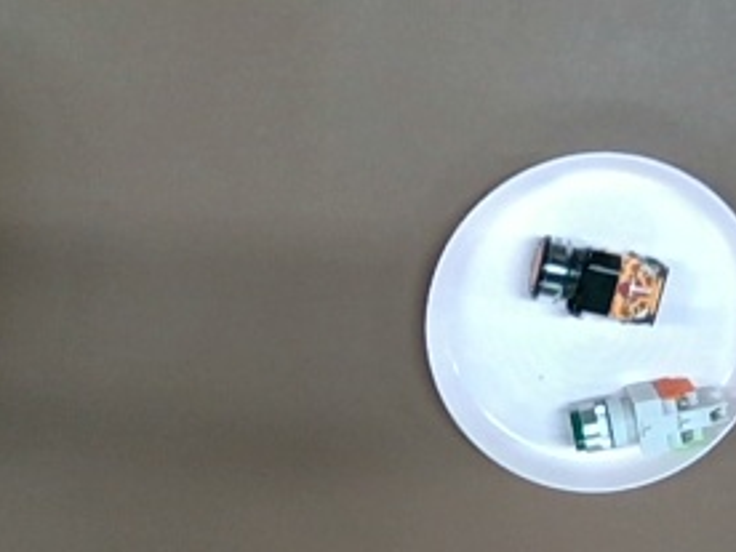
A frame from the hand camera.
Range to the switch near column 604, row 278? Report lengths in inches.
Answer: About 21.0 in.
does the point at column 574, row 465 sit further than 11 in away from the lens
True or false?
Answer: True.
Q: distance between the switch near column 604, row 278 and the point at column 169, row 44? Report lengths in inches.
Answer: About 10.3 in.
